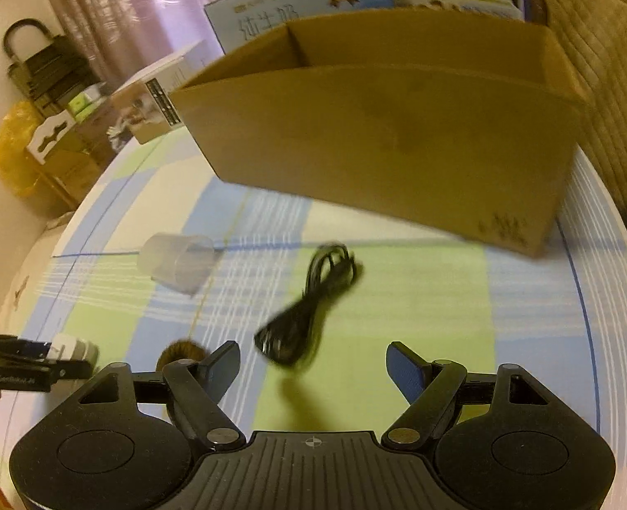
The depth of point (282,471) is 0.045 m.
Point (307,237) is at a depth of 0.260 m.
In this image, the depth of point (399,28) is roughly 0.279 m.
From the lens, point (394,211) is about 0.237 m away.
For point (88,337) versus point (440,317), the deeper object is point (88,337).
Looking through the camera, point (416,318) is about 0.191 m away.
